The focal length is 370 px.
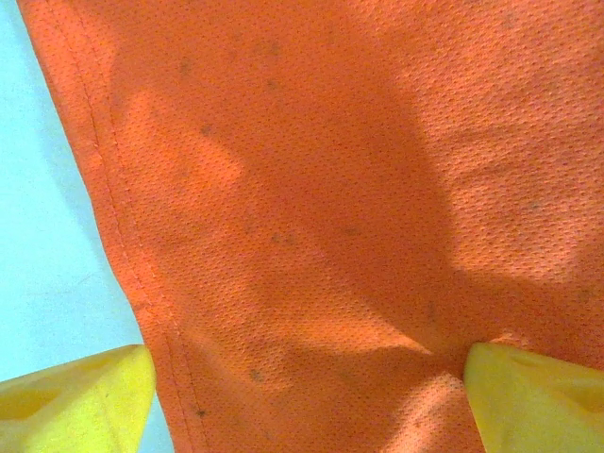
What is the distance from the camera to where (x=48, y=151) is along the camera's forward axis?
11.3 cm

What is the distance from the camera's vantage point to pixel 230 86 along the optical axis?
9.3 cm

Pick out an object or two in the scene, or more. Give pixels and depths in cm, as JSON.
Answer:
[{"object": "orange t-shirt", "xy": [330, 189], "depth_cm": 9.3}]

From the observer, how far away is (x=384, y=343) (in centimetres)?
9.5

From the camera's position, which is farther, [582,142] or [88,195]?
[88,195]

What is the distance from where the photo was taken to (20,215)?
0.123 metres

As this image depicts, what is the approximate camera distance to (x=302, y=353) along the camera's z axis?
10.1 centimetres

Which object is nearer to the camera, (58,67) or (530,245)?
(530,245)

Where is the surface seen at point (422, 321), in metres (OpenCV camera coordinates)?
(0.030, 0.024, 0.091)

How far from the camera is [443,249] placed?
88 mm

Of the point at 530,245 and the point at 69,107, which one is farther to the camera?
the point at 69,107

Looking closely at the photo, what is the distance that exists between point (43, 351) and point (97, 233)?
58mm

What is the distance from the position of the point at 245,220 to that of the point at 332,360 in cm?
4.4

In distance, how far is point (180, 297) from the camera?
0.107 meters

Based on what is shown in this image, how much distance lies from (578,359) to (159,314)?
4.35 inches

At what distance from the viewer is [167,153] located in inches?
3.98

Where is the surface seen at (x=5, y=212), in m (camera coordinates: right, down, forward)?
(-0.101, -0.004, 0.124)

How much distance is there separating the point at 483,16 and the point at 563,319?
0.069 m
